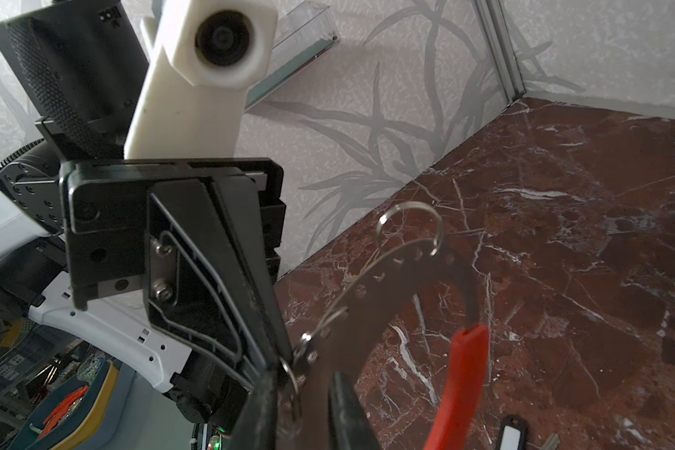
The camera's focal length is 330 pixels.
After a pan to centre the white label at pixel x=511, y=433 that stops halfway, on which side of centre does the white label at pixel x=511, y=433 remain, right or left? Answer in JSON. Answer: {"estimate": "right"}
If a pan meant to centre the white label at pixel x=511, y=433 went the wrong way, which edge of the view would the white label at pixel x=511, y=433 drift toward, right or left? Answer in JSON. Answer: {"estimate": "right"}
